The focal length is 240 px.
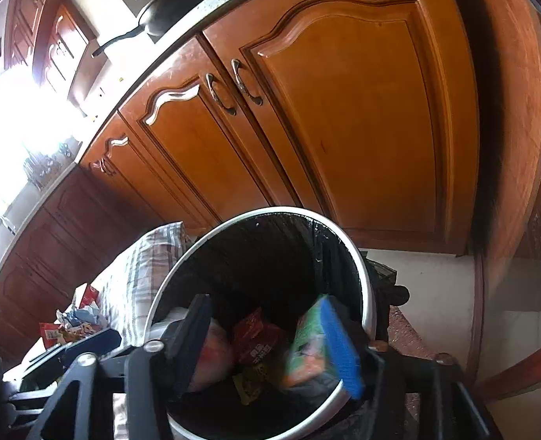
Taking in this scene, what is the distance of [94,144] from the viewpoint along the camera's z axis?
0.87 metres

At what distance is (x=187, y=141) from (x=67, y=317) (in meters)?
0.55

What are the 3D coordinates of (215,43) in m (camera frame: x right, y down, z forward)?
(-0.104, -0.353, 0.375)

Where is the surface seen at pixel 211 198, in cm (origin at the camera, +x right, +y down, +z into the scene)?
(-20.7, -7.8, 82.8)

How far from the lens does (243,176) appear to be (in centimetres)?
66.8

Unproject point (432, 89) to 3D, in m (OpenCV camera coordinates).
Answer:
(0.267, -0.220, 0.287)

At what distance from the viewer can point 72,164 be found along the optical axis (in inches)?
44.42

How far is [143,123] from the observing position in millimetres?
644

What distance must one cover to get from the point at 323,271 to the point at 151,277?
230 millimetres

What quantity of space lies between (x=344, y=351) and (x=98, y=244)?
169.8 centimetres

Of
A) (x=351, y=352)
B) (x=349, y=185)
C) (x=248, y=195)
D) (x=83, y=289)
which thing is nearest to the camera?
(x=351, y=352)

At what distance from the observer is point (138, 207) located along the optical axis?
3.974 ft

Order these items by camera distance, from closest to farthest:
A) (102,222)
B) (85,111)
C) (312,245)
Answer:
(312,245) < (102,222) < (85,111)

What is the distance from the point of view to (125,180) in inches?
40.23

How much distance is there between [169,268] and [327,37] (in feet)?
1.45

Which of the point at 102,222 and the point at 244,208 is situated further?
the point at 102,222

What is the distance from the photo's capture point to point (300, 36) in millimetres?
318

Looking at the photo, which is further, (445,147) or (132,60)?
(132,60)

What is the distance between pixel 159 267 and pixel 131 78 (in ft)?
1.77

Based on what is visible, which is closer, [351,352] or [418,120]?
[351,352]

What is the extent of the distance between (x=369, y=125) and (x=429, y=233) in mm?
324

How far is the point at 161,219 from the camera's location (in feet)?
3.88

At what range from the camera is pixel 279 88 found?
0.42m
